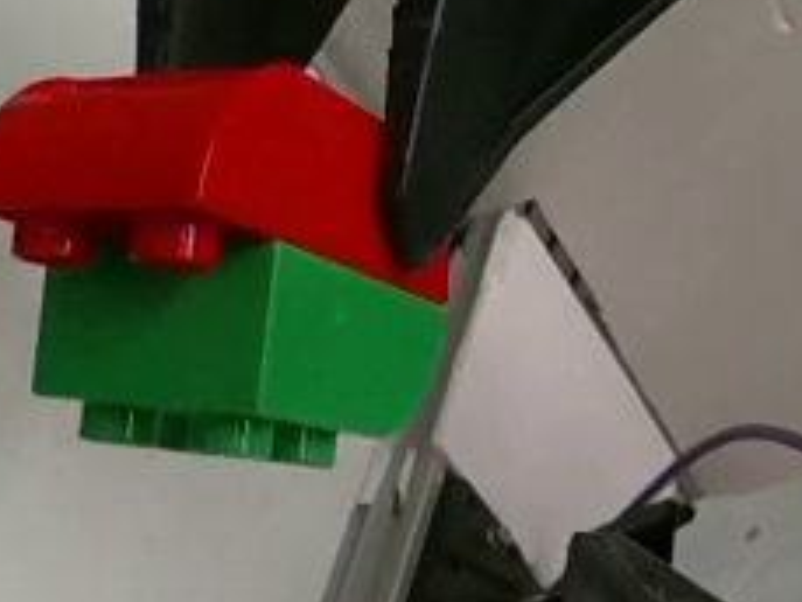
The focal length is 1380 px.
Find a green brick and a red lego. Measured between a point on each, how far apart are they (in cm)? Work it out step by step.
Green brick: at (285, 341), depth ≈ 14.4 cm
Red lego: at (176, 162), depth ≈ 13.5 cm
Difference in the image plane ≈ 2.0 cm
Depth difference = 14.4 - 13.5 = 0.9 cm
Straight-line distance = √(difference in the image plane² + depth difference²) = √(2.0² + 0.9²) = 2.2 cm
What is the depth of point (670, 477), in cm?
88.0
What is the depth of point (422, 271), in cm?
17.4
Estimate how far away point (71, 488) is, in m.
0.48
